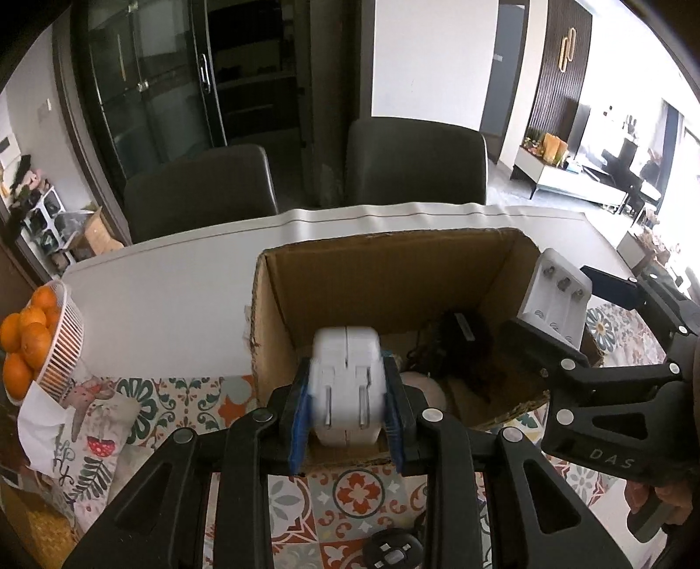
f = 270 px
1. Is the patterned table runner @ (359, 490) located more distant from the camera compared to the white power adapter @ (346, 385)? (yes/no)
yes
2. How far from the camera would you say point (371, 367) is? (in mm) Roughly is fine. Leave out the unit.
102
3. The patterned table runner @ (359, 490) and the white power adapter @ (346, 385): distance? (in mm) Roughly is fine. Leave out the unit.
198
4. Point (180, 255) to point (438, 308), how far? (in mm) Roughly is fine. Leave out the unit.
429
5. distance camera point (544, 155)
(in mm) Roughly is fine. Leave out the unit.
1738
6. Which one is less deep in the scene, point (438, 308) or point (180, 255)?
point (438, 308)
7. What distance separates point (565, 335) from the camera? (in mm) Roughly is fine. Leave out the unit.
120
